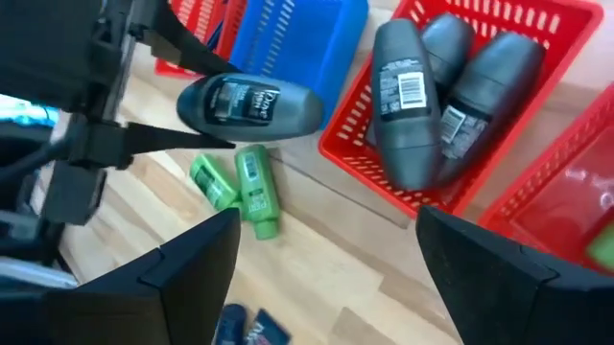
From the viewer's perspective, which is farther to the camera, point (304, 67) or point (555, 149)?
point (304, 67)

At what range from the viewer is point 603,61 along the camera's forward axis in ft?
0.663

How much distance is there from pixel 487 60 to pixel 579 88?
0.229ft

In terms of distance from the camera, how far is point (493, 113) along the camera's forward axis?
20.0 centimetres

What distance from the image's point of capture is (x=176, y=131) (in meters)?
0.209

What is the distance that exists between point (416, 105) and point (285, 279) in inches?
8.34

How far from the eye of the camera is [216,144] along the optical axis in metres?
0.225

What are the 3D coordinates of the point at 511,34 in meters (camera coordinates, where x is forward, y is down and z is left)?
(0.194, -0.086, -0.130)

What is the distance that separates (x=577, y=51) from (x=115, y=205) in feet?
1.894

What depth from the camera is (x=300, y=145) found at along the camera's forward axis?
0.322 metres

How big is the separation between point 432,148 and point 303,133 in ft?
0.271

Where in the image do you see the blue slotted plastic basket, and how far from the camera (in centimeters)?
[302,38], 33.2 centimeters

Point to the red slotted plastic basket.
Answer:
(537, 28)

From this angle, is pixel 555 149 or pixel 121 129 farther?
pixel 121 129

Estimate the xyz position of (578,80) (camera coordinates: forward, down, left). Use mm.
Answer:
(208, -61, -184)

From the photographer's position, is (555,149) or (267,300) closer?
(555,149)

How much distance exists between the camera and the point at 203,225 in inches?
3.48

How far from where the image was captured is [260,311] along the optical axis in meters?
0.323

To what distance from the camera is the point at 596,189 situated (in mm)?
197
